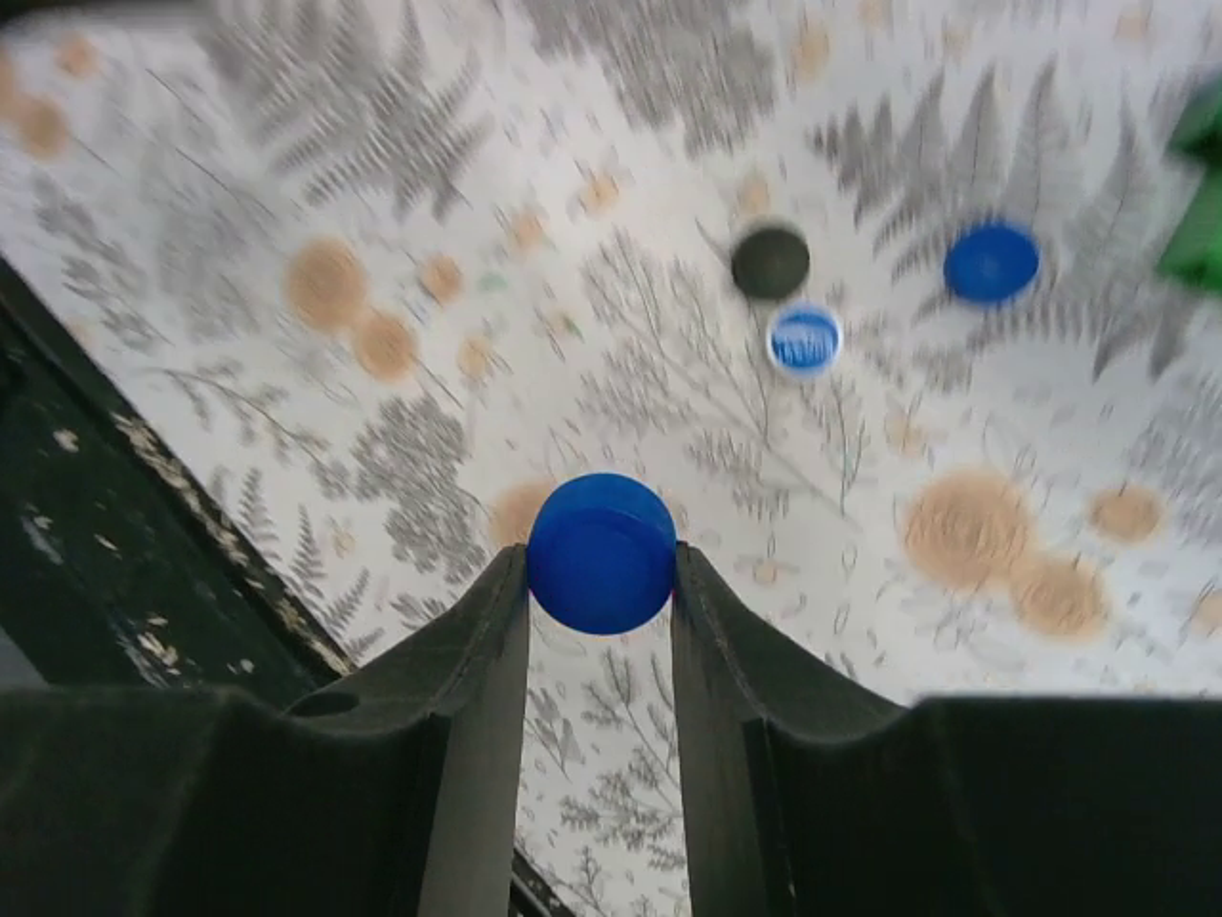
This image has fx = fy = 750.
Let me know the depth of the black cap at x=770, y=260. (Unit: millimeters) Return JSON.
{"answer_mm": 284}
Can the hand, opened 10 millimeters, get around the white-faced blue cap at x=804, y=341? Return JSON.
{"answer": false}
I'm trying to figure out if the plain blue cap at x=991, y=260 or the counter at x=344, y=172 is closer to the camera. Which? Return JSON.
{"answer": "plain blue cap"}
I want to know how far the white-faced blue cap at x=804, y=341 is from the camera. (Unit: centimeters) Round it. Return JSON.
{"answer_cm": 28}
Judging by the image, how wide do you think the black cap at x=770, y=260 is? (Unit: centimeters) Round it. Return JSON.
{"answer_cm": 3}
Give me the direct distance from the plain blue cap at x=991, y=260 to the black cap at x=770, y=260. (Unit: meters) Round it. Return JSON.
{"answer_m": 0.08}
